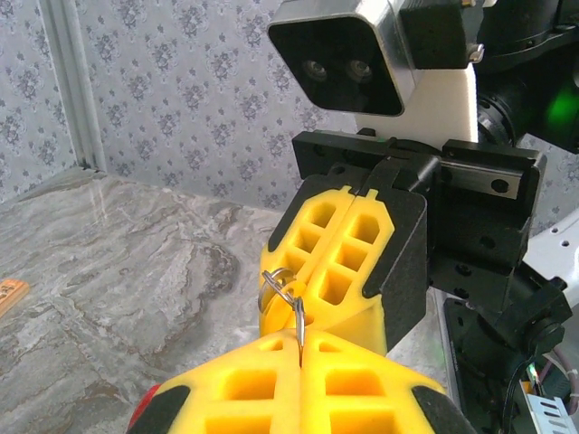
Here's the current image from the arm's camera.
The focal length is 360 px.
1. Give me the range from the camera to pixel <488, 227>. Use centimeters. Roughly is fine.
The depth of pixel <488, 227> is 13 cm.
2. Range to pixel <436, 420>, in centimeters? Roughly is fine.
The distance between the lens and pixel <436, 420> is 5 cm.
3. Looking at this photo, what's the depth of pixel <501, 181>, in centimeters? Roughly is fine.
The depth of pixel <501, 181> is 13 cm.
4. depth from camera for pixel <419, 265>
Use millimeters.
Pixel <419, 265> has a depth from the camera of 128 mm.
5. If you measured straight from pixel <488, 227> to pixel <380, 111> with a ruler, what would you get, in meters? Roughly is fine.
The distance from pixel <488, 227> to pixel <380, 111> is 0.06 m.
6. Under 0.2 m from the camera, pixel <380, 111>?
yes
